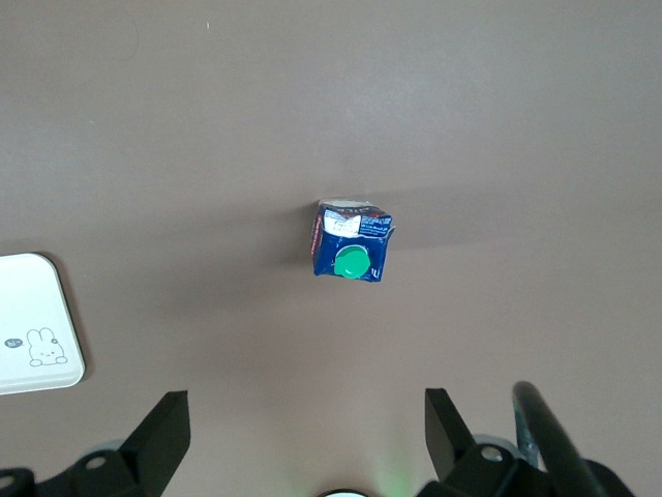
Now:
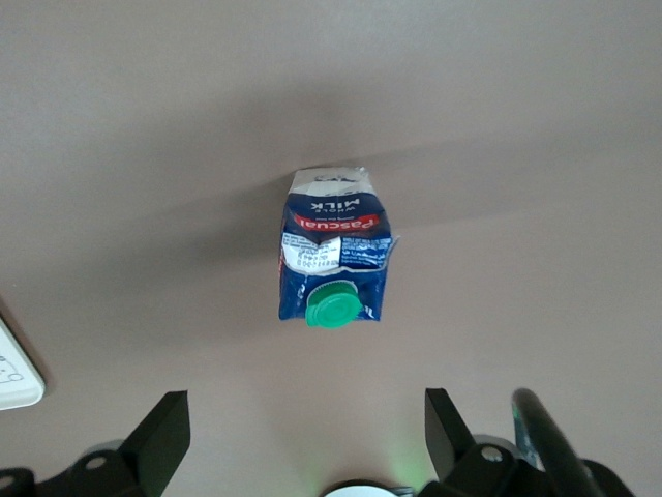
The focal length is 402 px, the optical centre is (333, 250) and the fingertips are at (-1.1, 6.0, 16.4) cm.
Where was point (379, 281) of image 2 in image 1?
[381, 249]
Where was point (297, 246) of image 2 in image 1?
[334, 218]
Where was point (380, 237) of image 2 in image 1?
[384, 217]
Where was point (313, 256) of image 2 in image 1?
[344, 224]
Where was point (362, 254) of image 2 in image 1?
[373, 227]
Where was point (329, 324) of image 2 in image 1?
[348, 275]
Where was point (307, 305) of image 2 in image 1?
[336, 258]
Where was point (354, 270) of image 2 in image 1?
[367, 237]
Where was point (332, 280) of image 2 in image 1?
[353, 244]
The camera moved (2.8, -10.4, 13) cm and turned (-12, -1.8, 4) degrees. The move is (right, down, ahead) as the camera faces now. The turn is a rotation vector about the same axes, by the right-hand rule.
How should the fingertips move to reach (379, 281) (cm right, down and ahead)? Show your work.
In image 1: (381, 249)
Lens distortion: small
Corrected for the turn = (381, 249) rotated by (12, 1.8, -4) degrees = (392, 159)
Shift in y = 159 - 281 = -122 px
Pixels from centre = 159 - 250 = -91 px
Depth = (focal length · move down - pixels from centre · move ahead) / shift = (402 · (-10.4) - (-91) · 13) / (-122) = (-4180.8 - (-1183)) / (-122) = -2997.8 / (-122) = 24.6 cm
Right of the camera = (x - centre x) · depth / focal length = (379 - 333) · 24.6 / 402 = 2.8 cm
Down from the camera = (y - centre y) · depth / focal length = (281 - 250) · 24.6 / 402 = 1.9 cm
Offset = (right, down, depth) - fingertips = (2.8, 1.9, 24.6) - (-1.1, 6.0, 16.4) = (3.9, -4.1, 8.2) cm
Between the fingers? no
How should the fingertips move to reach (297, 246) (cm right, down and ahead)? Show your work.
In image 1: (334, 218)
Lens distortion: small
Corrected for the turn = (334, 218) rotated by (12, 1.8, -4) degrees = (342, 130)
Shift in y = 130 - 246 = -116 px
Pixels from centre = 130 - 250 = -120 px
Depth = (focal length · move down - pixels from centre · move ahead) / shift = (402 · (-10.4) - (-120) · 13) / (-116) = (-4180.8 - (-1560)) / (-116) = -2620.8 / (-116) = 22.6 cm
Right of the camera = (x - centre x) · depth / focal length = (297 - 333) · 22.6 / 402 = -2.0 cm
Down from the camera = (y - centre y) · depth / focal length = (246 - 250) · 22.6 / 402 = -0.2 cm
Offset = (right, down, depth) - fingertips = (-2.0, -0.2, 22.6) - (-1.1, 6.0, 16.4) = (-0.9, -6.2, 6.2) cm
Between the fingers? no
